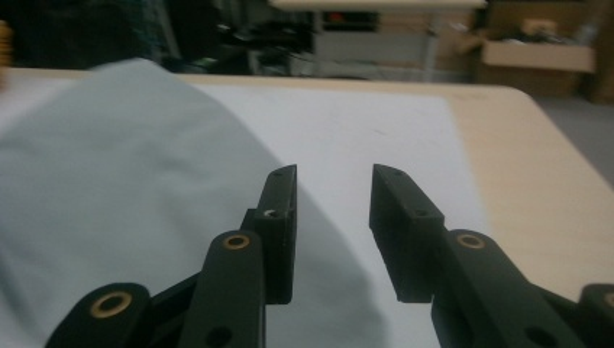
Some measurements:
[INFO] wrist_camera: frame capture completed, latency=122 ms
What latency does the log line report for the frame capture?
The log line reports a latency of 122 ms.
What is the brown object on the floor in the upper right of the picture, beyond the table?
It is an open cardboard box.
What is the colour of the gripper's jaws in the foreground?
The gripper's jaws are black.
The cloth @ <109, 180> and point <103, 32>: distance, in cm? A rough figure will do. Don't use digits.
one hundred ninety-two centimetres
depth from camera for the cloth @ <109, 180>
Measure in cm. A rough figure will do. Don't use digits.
twenty-four centimetres
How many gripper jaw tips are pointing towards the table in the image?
There are two gripper jaw tips.
